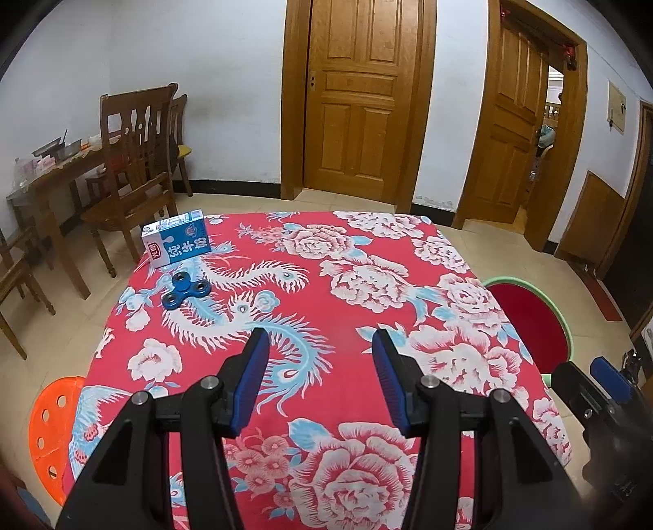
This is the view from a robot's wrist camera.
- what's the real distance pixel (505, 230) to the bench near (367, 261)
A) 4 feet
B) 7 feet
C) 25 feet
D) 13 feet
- B) 7 feet
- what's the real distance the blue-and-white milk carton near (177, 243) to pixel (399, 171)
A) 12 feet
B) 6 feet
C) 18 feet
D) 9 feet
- B) 6 feet
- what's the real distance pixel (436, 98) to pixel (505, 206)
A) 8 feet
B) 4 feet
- B) 4 feet
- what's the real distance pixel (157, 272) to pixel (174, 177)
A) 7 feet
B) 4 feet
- A) 7 feet
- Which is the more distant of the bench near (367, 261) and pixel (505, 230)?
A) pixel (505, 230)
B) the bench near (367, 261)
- A) pixel (505, 230)
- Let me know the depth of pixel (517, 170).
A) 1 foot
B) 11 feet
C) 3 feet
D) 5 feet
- D) 5 feet
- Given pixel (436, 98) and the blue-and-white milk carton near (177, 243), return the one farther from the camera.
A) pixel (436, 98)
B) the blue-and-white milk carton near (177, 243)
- A) pixel (436, 98)
